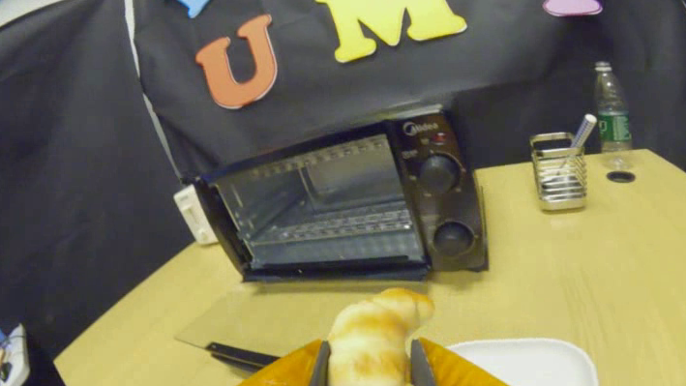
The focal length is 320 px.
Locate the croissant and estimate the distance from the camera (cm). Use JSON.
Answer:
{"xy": [373, 362], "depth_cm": 10.8}

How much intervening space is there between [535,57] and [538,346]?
0.70 m

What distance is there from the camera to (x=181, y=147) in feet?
3.50

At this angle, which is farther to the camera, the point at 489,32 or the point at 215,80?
the point at 215,80

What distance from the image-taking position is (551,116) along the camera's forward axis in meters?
0.60

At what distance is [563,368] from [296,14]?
999 mm

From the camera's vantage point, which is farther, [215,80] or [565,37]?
[215,80]

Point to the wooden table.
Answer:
(666, 255)

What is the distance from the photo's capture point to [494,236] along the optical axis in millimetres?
372

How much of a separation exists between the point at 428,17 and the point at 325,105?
0.39 metres

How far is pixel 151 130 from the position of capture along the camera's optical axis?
1.02 metres

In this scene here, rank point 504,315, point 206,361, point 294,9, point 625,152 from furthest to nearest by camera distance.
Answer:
point 294,9 > point 625,152 > point 206,361 > point 504,315

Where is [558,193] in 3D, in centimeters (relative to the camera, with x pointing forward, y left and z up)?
(36.1, -30.1, 0.6)

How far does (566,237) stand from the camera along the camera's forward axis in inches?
12.07

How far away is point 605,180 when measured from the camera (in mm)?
395

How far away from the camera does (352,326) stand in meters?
0.13

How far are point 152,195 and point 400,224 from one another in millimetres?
968

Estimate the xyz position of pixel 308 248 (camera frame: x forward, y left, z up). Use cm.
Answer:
(42.2, 4.9, -8.6)

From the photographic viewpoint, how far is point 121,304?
571 millimetres
